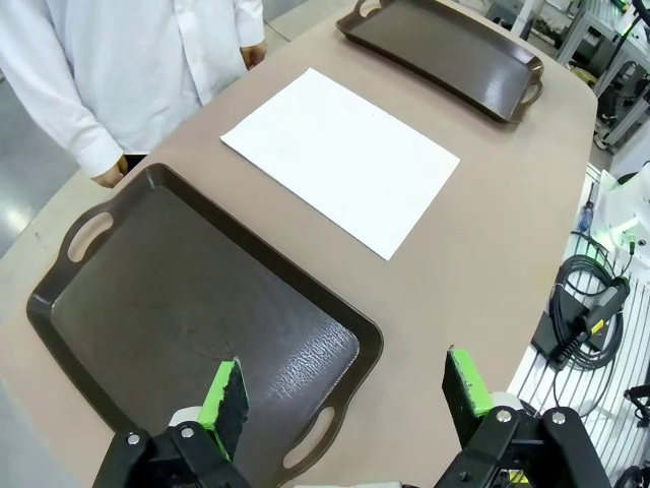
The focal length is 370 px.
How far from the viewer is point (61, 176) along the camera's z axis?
1473 millimetres

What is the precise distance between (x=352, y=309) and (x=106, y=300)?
0.307m

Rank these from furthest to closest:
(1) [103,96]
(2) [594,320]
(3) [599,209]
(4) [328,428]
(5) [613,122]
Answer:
(5) [613,122] > (3) [599,209] > (2) [594,320] > (1) [103,96] > (4) [328,428]

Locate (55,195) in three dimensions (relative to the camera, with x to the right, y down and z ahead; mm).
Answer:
(-1311, -259, 1447)

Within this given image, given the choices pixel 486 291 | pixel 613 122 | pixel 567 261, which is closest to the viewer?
pixel 486 291

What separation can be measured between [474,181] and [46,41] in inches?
26.59

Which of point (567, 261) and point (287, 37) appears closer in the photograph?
point (567, 261)

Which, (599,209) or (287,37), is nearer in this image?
(599,209)

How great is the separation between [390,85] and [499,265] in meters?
0.349

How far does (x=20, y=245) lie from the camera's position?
1338 millimetres

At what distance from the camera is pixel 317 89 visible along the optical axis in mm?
567

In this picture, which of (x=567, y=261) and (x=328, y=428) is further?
(x=567, y=261)

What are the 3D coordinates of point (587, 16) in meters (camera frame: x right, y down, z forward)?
(1.394, -1.223, 1.278)

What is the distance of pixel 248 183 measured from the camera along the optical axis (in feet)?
1.599

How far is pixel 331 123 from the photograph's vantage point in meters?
0.539

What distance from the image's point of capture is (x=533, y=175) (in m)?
0.539

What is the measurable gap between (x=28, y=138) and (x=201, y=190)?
1932mm

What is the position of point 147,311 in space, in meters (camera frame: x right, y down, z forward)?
(-0.212, 0.076, 0.406)

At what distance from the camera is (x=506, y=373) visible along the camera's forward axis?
412 mm

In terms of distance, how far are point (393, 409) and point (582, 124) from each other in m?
0.689

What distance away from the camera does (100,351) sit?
380 mm

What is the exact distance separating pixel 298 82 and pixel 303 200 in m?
0.230

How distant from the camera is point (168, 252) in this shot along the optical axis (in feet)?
1.432
